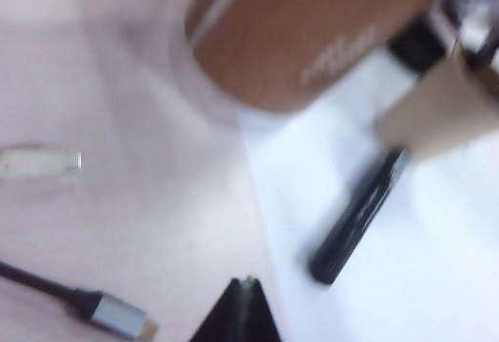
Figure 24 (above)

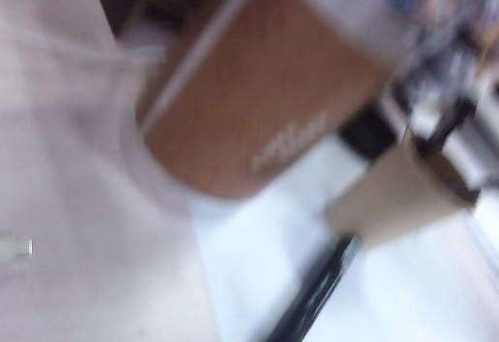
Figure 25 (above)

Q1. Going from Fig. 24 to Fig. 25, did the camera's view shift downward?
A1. No

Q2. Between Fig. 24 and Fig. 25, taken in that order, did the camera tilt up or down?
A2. Up

